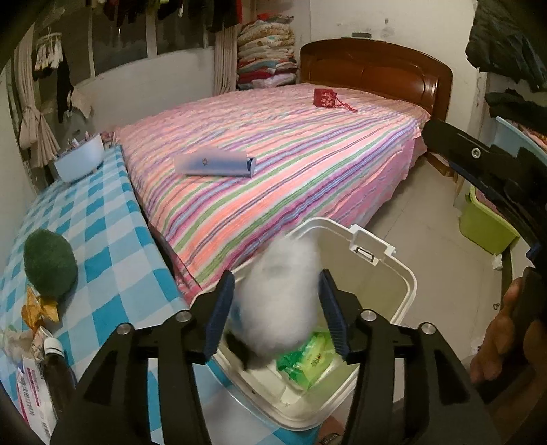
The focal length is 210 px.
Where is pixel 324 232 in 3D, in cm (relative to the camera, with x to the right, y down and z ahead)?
(6.9, 1.0, 28.7)

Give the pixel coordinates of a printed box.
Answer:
[31,394]

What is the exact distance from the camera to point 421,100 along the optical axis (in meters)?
1.233

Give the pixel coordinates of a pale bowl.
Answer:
(80,159)

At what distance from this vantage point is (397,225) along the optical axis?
90.5 centimetres

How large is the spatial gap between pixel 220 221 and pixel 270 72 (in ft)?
7.883

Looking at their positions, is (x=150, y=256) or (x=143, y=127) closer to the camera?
(x=150, y=256)

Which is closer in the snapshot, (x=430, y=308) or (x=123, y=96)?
(x=430, y=308)

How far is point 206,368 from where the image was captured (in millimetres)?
148

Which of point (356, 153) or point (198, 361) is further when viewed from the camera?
point (356, 153)

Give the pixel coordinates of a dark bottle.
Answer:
(56,359)

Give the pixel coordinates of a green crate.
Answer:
(485,223)

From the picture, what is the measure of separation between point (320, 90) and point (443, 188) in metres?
1.137

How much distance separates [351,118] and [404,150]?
326 mm

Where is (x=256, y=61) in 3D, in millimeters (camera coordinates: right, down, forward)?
(-220, -1986, 1979)

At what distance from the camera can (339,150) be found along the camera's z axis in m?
0.486

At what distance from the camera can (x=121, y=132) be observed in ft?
3.013

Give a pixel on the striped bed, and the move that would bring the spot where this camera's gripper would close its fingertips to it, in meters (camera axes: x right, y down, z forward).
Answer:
[274,205], offset (0.000, -0.066, 0.212)

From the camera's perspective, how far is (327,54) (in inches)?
66.27

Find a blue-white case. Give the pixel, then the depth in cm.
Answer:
(215, 166), 35.9 cm

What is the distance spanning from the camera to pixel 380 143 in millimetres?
607

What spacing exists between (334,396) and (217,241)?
238 mm

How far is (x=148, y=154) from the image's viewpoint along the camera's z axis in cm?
55.1
